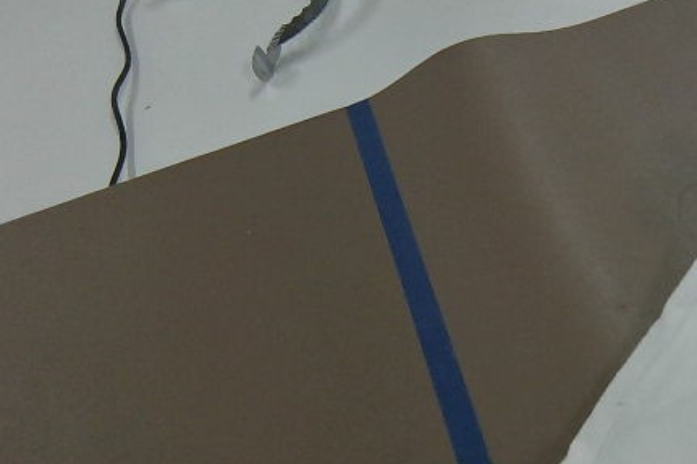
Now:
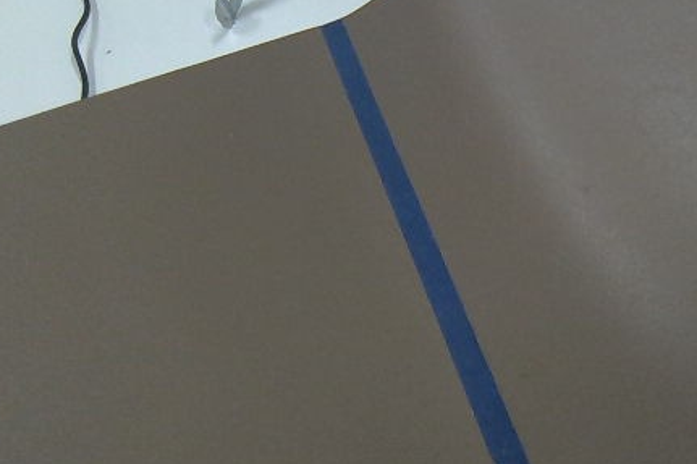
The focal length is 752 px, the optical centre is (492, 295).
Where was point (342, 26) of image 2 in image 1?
[368, 108]
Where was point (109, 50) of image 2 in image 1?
[148, 105]
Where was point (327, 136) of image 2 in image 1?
[349, 235]
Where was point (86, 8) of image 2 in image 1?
[127, 61]
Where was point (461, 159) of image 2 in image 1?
[489, 265]
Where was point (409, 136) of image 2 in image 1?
[435, 237]
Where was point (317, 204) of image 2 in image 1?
[336, 314]
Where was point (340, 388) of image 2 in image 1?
out of view
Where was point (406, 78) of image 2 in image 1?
[434, 169]
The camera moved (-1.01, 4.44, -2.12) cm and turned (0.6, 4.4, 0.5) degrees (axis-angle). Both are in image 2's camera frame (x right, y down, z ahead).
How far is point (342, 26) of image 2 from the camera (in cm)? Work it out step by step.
Match in image 1: (368, 108)
Lens distortion: small
Corrected for the turn = (368, 108) rotated by (-0.6, -4.4, -0.5) degrees = (307, 115)
Parallax in y = 115 - 26 = 89 px
Pixels from centre = 115 - 295 = -180 px
Depth = (focal length * move down - pixels from centre * move ahead) / parallax = (752 * 4.44 - (-180) * (-2.12)) / 89 = (3338.88 - 381.6) / 89 = 2957.28 / 89 = 33.2 cm
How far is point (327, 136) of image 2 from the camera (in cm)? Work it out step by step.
Match in image 1: (349, 235)
Lens distortion: small
Corrected for the turn = (349, 235) rotated by (-0.6, -4.4, -0.5) degrees = (288, 243)
Parallax in y = 243 - 136 = 107 px
Pixels from centre = 243 - 295 = -52 px
Depth = (focal length * move down - pixels from centre * move ahead) / parallax = (752 * 4.44 - (-52) * (-2.12)) / 107 = (3338.88 - 110.24) / 107 = 3228.64 / 107 = 30.2 cm
